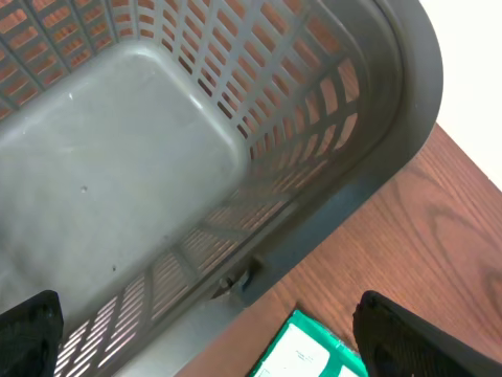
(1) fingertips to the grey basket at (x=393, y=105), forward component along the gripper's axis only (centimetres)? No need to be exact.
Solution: The grey basket at (x=393, y=105) is 12 cm ahead.
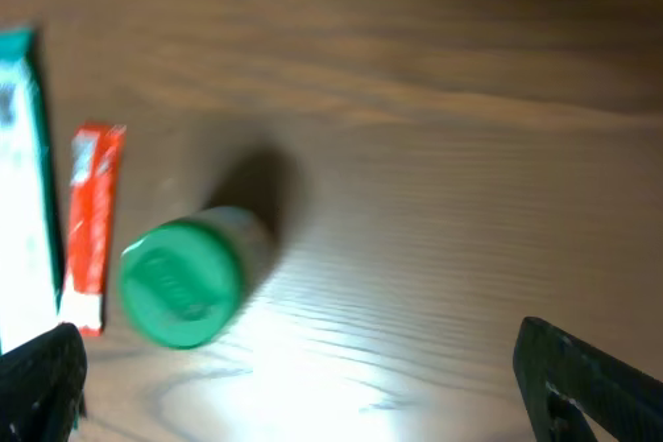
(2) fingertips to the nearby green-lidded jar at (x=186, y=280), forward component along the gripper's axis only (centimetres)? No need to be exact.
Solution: The nearby green-lidded jar at (x=186, y=280) is 11 cm ahead.
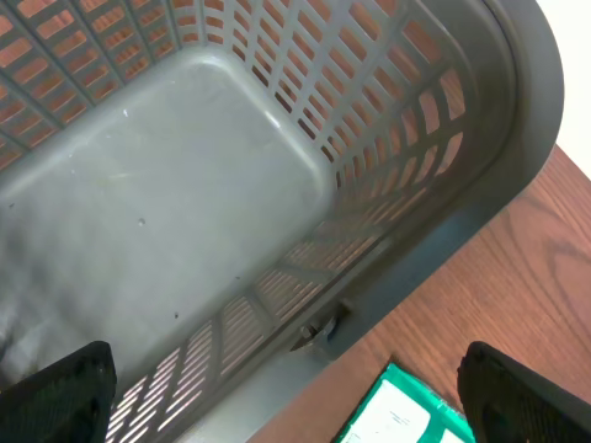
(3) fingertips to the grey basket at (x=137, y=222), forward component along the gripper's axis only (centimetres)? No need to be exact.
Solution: The grey basket at (x=137, y=222) is 29 cm ahead.
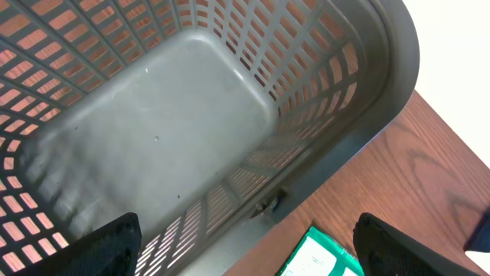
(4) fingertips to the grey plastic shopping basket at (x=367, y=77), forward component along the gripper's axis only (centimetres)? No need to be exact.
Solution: The grey plastic shopping basket at (x=367, y=77) is 15 cm ahead.
